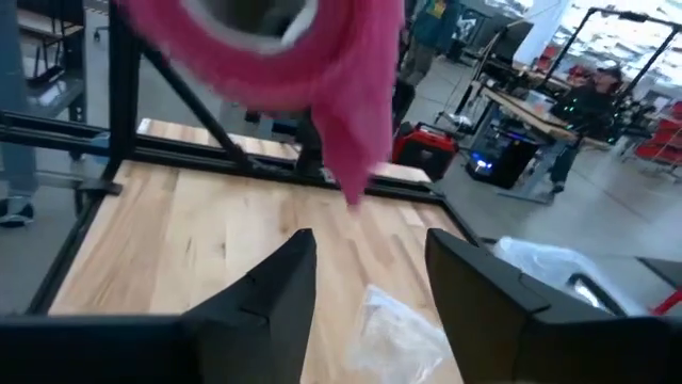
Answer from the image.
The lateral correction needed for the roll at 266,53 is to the left.
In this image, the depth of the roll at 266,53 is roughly 6.2 cm.
